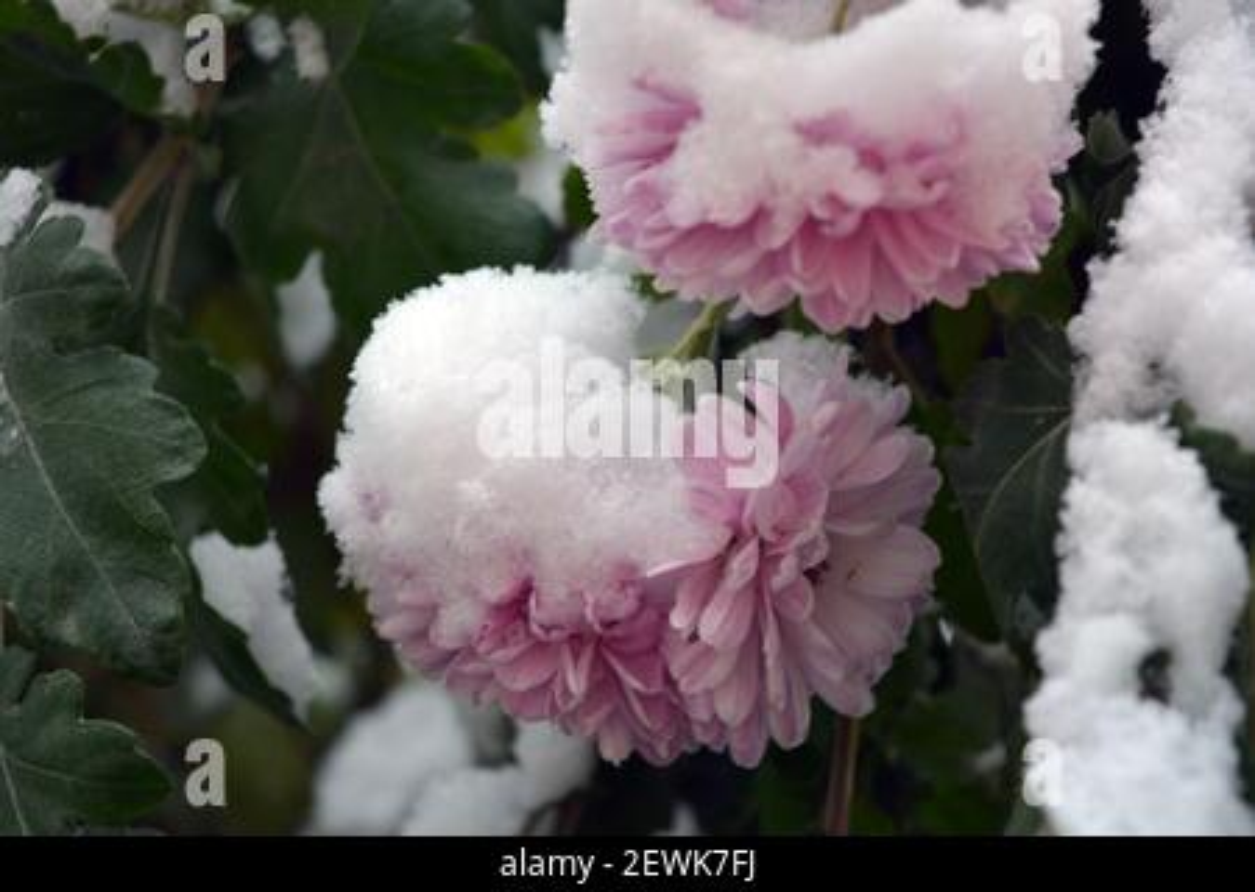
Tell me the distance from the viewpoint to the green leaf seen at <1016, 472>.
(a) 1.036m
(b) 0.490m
b
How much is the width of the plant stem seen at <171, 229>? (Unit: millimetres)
3mm
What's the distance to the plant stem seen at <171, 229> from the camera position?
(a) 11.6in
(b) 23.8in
b
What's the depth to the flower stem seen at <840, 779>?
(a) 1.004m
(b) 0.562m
b
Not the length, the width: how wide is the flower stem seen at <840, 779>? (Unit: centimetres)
0.4cm
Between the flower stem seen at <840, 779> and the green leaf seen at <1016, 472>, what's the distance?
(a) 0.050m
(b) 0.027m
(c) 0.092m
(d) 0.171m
c
